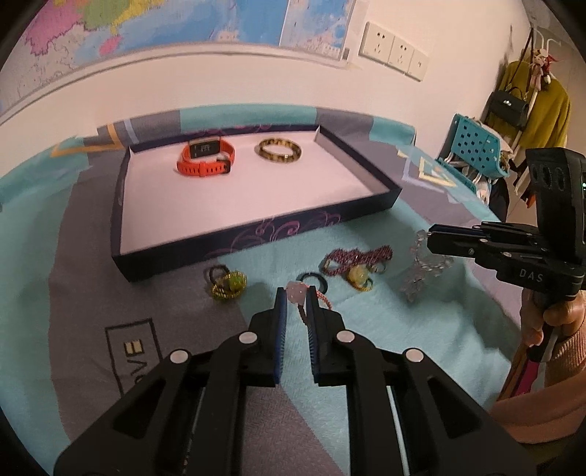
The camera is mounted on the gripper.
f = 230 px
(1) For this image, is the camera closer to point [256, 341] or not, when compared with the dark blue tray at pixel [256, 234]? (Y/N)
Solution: Y.
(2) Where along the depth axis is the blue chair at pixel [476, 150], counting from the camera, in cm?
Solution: Approximately 60.7 cm.
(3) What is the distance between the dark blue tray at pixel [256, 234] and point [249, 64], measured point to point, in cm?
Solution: Approximately 30.6 cm.
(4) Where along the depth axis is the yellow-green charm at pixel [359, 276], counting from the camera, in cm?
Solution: Approximately 17.5 cm.
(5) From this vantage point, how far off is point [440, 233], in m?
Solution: Approximately 0.153 m.
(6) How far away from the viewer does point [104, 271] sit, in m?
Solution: Approximately 0.133 m.
